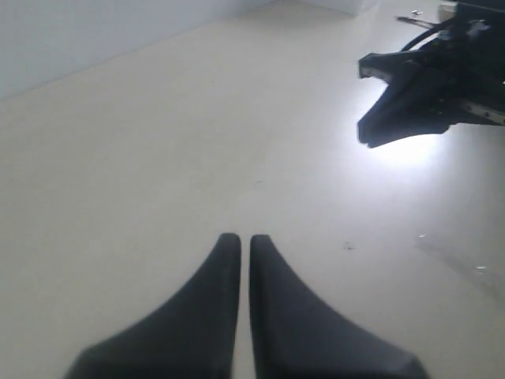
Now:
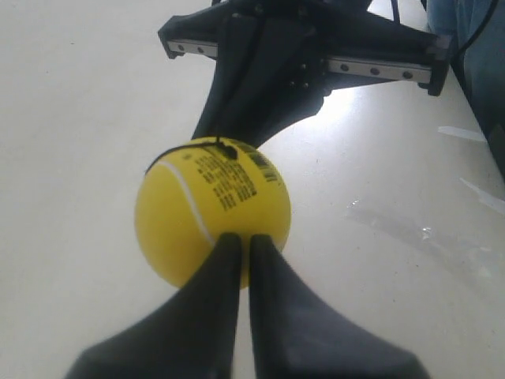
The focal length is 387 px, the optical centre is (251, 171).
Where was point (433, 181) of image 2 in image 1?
[495, 234]
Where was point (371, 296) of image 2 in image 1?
[424, 305]
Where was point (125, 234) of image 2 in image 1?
[243, 223]
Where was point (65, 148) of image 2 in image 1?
[204, 158]
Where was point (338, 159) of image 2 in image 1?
[412, 201]
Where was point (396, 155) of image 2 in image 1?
[465, 207]
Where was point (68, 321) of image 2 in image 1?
hidden
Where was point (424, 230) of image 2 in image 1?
[478, 268]
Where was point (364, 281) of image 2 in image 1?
[420, 294]
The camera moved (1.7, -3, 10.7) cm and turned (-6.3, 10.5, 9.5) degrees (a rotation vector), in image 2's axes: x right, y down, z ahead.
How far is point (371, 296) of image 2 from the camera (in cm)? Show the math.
In image 1: (424, 305)
Lens distortion: small
With the camera's turn undone = (424, 305) rotated by (6.3, -10.5, -9.5) degrees = (356, 230)
Shift in y = 230 - 296 = -66 px
Pixels from centre = 230 - 171 = 59 px
Depth = (focal length · move down - pixels from centre · move ahead) / shift = (387 · (-3) - 59 · 10.7) / (-66) = (-1161 - 631.3) / (-66) = -1792.3 / (-66) = 27.2 cm
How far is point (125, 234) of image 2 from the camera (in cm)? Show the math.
In image 1: (243, 223)
Lens distortion: small
With the camera's turn undone = (243, 223) rotated by (6.3, -10.5, -9.5) degrees = (177, 187)
Shift in x = 177 - 125 = 52 px
Pixels from centre = 177 - 251 = -74 px
Depth = (focal length · move right - pixels from centre · move ahead) / shift = (387 · 1.7 - (-74) · 10.7) / 52 = (657.9 - (-791.8)) / 52 = 1449.7 / 52 = 27.9 cm
